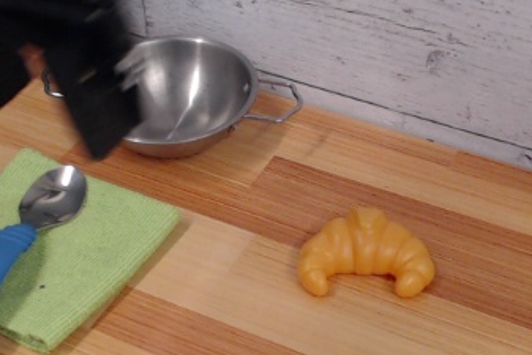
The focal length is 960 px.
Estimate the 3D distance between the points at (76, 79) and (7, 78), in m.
0.076
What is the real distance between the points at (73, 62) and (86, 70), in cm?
0.6
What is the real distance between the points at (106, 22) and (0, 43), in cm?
8.4
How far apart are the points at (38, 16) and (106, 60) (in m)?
0.034
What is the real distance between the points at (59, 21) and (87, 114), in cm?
3.0
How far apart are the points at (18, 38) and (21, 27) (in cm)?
0.8
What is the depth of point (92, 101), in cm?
29.6
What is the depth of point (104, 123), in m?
0.308
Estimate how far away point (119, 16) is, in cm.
29.1
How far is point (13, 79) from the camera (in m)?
0.355
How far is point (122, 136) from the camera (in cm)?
32.8
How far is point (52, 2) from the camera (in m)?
0.276
